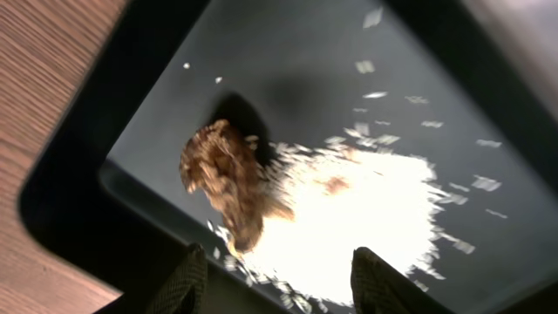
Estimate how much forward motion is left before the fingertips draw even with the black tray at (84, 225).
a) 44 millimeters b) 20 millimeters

a

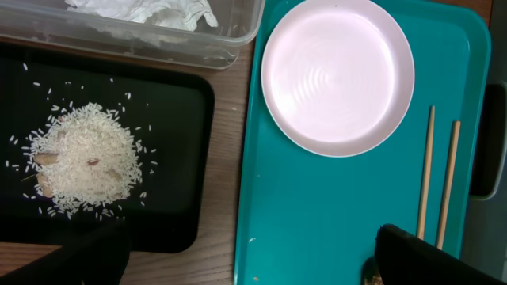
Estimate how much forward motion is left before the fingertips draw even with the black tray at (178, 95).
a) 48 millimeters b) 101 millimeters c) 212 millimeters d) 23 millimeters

c

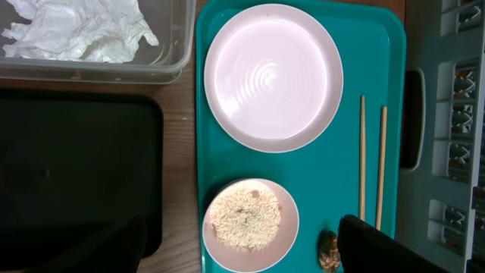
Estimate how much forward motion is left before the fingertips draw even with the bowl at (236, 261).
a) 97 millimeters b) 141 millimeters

b

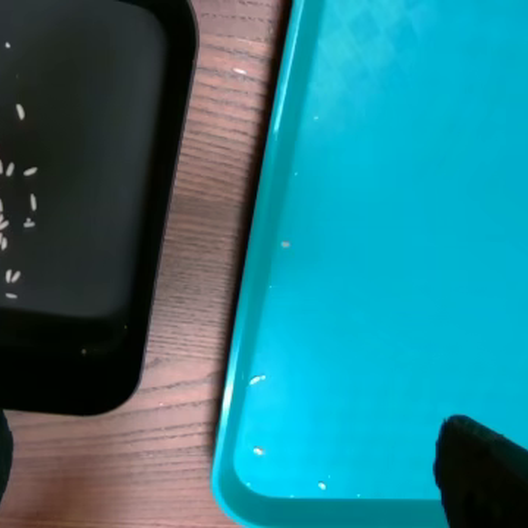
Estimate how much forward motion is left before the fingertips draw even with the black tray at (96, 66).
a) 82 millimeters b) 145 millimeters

b

